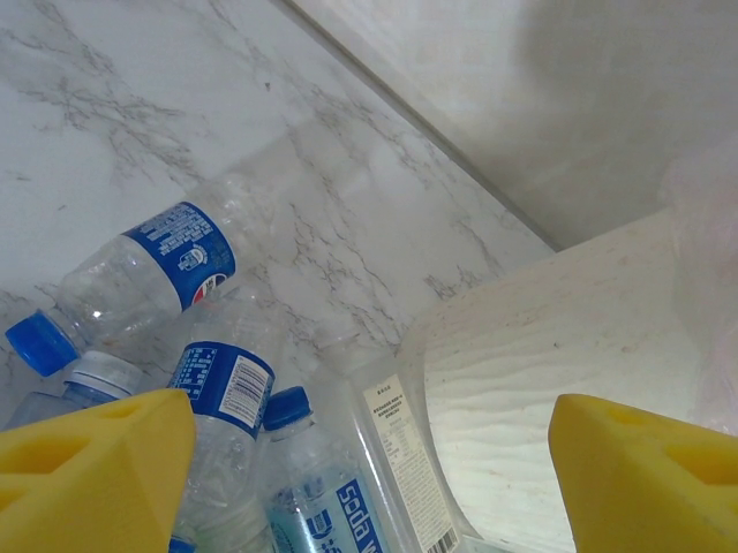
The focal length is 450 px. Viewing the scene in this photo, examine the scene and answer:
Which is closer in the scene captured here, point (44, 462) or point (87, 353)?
point (44, 462)

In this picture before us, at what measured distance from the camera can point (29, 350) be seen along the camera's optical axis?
0.22m

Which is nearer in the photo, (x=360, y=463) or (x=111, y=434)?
(x=111, y=434)

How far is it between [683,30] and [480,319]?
31.7 cm

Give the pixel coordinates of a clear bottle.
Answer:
(160, 258)

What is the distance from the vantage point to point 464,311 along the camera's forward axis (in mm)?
351

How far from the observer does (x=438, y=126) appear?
54.3 cm

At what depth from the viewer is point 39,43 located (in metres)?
0.29

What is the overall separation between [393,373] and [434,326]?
73mm

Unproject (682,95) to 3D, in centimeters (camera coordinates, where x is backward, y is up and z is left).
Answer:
(-43.4, 17.5, -30.6)

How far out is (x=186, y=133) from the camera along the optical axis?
1.103 feet

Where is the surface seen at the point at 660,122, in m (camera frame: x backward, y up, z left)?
(-0.464, 0.158, -0.304)

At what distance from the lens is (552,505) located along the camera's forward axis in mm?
265

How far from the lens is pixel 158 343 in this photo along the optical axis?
0.28m

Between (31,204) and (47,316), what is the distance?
0.275 feet

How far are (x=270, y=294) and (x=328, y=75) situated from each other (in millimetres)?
239

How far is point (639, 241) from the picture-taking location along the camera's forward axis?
0.25 m

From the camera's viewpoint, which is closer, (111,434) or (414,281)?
(111,434)
